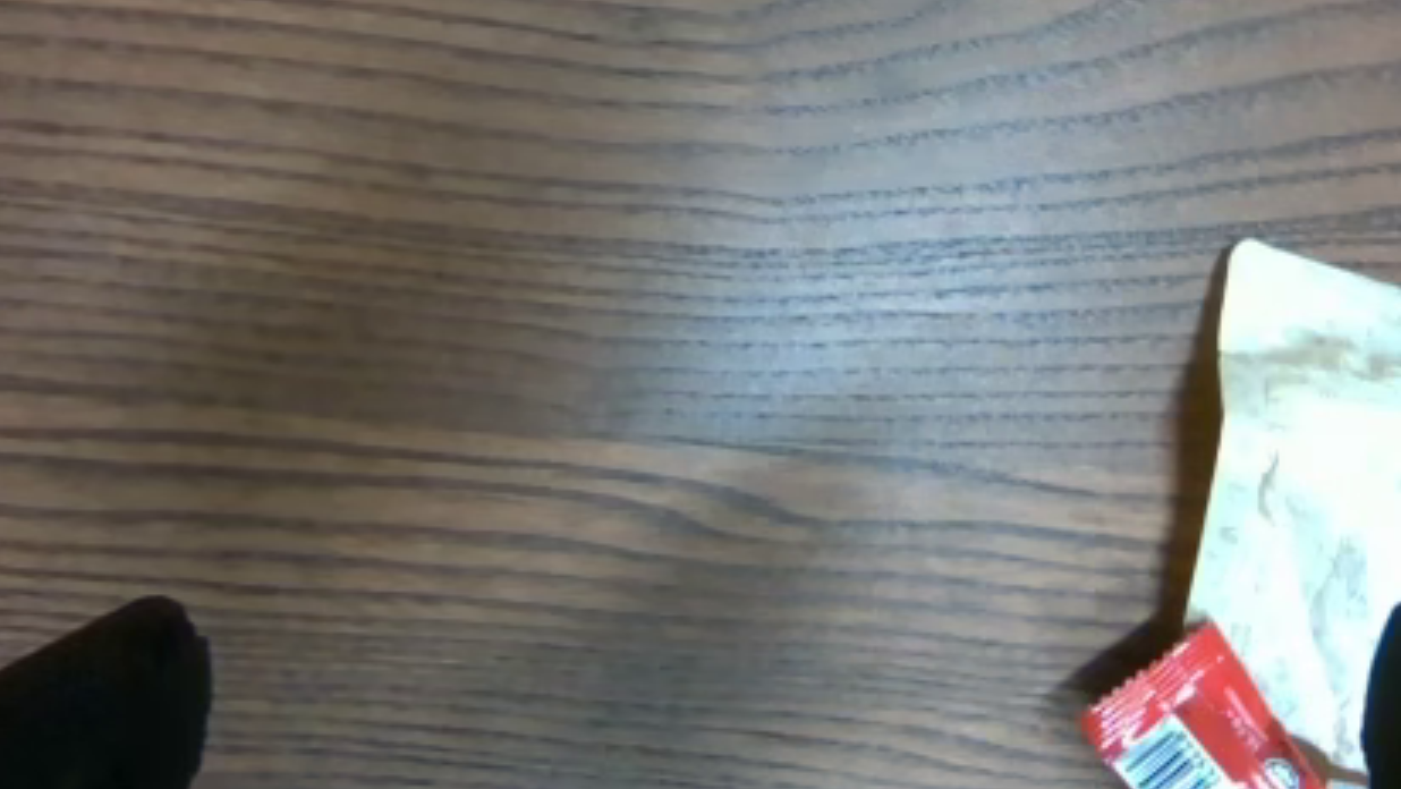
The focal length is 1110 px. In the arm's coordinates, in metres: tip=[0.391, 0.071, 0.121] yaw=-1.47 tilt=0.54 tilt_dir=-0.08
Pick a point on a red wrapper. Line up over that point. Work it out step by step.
Red wrapper: pixel (1188, 732)
Where the gripper would land: (700, 489)
Gap right in the picture ≈ 0.094 m
Gap up in the picture ≈ -0.046 m
Picture right, in the arm's axes = (cos(yaw), sin(yaw)) = (cos(-1.47), sin(-1.47)) = (0.101, -0.995)
Picture up, in the arm's axes = (-sin(yaw), cos(yaw)) = (0.995, 0.101)
Move = gap right * picture right + gap up * picture up = 0.094 * (0.101, -0.995) + (-0.046) * (0.995, 0.101) = (-0.036, -0.098) m
New position = tip + move = (0.391, 0.071) + (-0.036, -0.098) = (0.355, -0.027) m
Length of the move = sqrt((-0.036)^2 + (-0.098)^2) = 0.104 m
Lined up before moving (within 0.02 m)? 0.104 >= 0.02, so no
